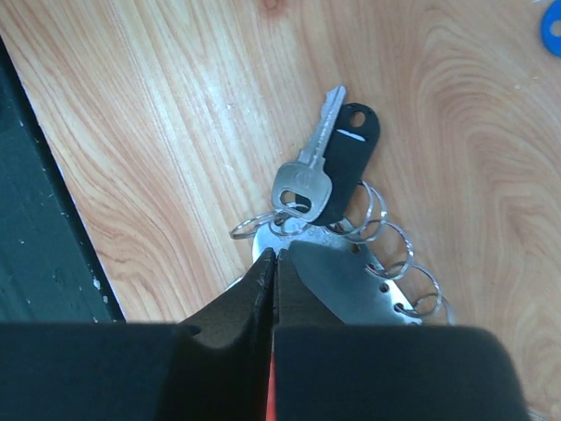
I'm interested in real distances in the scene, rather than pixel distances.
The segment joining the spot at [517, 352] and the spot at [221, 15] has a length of 0.18 metres.
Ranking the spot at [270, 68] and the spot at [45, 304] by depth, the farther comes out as the spot at [45, 304].
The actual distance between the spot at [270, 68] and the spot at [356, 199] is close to 0.06 metres.
